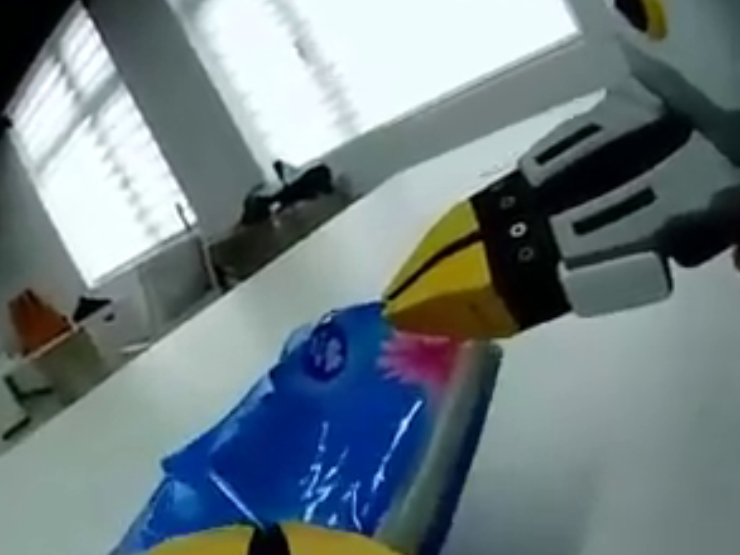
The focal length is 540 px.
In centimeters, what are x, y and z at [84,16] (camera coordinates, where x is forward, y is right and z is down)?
(294.2, -188.2, -181.5)

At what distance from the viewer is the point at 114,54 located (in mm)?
2952

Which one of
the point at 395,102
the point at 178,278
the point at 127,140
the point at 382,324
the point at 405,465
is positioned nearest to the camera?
the point at 405,465

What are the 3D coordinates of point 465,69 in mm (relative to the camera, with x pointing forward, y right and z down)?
(2124, 431, -873)

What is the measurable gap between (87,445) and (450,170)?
3.476 ft

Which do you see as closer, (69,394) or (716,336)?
(716,336)

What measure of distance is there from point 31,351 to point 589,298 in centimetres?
349.9

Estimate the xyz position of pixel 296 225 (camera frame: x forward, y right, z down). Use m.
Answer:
(2.399, -0.331, -0.235)

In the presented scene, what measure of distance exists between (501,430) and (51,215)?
4.79 m

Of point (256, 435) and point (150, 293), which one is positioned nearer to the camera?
point (256, 435)

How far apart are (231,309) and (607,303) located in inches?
37.24

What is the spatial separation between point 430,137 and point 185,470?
227.5 cm

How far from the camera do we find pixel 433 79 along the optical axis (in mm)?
2211

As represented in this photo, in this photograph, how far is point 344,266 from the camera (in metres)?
0.88

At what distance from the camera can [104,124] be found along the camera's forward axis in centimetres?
328.7

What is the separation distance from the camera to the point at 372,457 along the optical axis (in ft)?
0.49

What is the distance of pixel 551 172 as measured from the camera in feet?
0.56

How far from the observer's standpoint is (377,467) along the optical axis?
0.15m

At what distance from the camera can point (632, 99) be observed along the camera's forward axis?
0.16m

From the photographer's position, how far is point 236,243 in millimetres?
2624

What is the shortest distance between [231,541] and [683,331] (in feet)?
0.90

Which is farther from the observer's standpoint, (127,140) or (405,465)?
(127,140)

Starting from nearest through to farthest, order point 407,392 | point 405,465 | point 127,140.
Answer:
point 405,465
point 407,392
point 127,140
